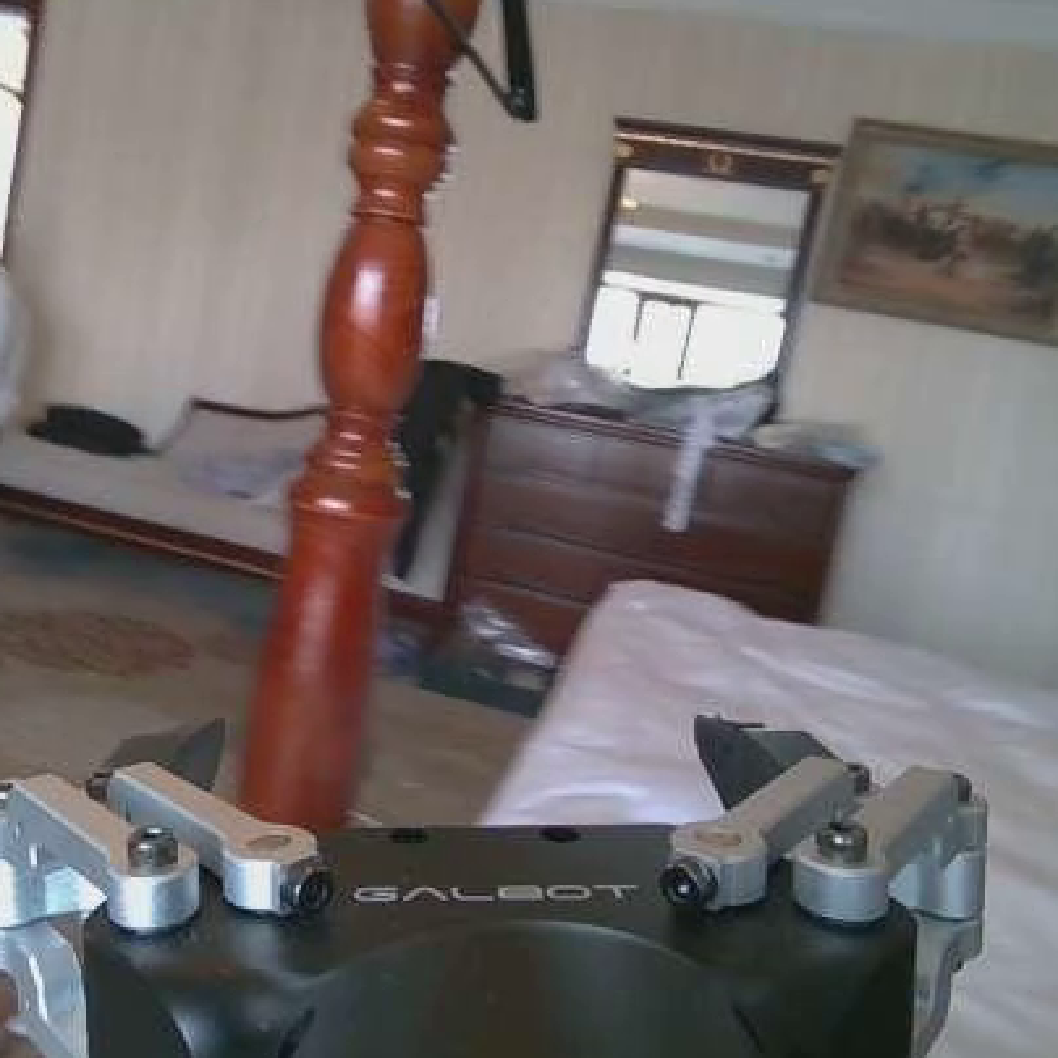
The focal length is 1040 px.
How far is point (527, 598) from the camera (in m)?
3.35
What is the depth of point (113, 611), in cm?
323.7
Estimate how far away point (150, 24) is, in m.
4.07
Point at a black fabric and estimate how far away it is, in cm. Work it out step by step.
Location: (98, 433)
Edges: (43, 419), (142, 443)
Span in pixels = sqrt((142 - 43)^2 + (443 - 419)^2) = 102 px
Physical span ≈ 38.9 cm
Distance from the camera = focal length * physical span / span in pixels = 1040 * 38.9 / 102 = 396.6 cm
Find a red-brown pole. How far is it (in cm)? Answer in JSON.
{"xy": [346, 506], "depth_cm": 73.6}
